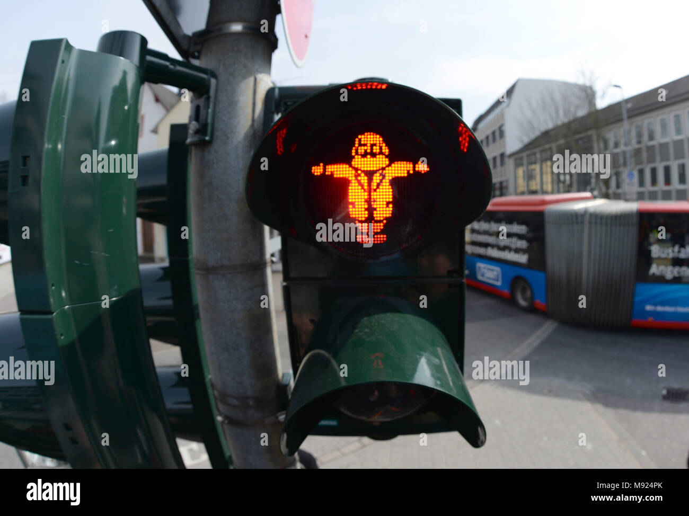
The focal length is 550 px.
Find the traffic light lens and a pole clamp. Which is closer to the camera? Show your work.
Traffic light lens: at (371, 190), depth ≈ 76.7 cm
Pole clamp: at (227, 29), depth ≈ 86.1 cm
Compare the depths: 76.7 < 86.1
Closer to the camera: traffic light lens
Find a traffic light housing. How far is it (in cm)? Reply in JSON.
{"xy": [372, 259], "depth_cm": 82.1}
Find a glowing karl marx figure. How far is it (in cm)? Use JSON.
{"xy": [370, 183], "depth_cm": 76.8}
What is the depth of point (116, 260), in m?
0.674
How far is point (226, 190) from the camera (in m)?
0.848
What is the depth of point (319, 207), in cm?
79.1
